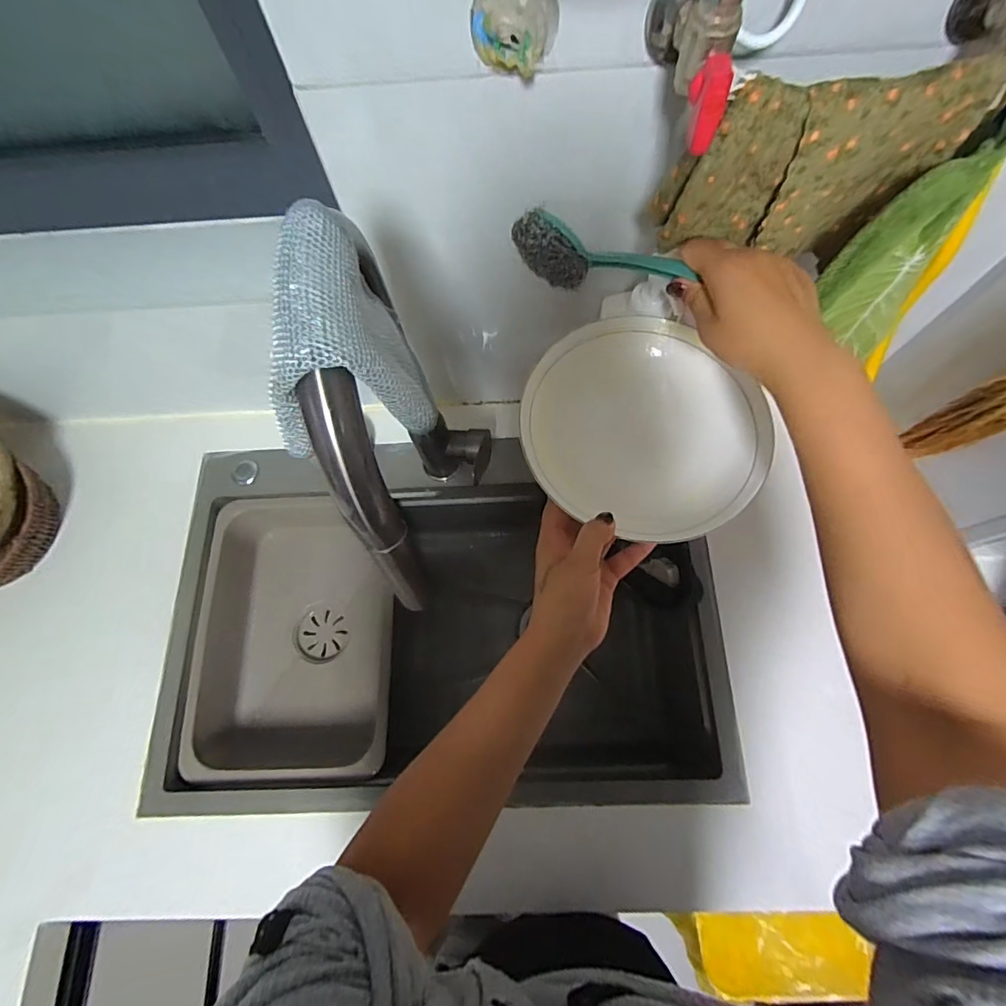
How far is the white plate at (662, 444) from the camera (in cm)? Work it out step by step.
Opposite edges: (519, 434), (775, 434)
Real size ≈ 21.9 cm
Size in the image = 775 − 519 = 256 px
Focal length ≈ 500 px
Distance from the camera = focal length × real size ÷ size in the image = 500 × 21.9 ÷ 256 = 42.8 cm
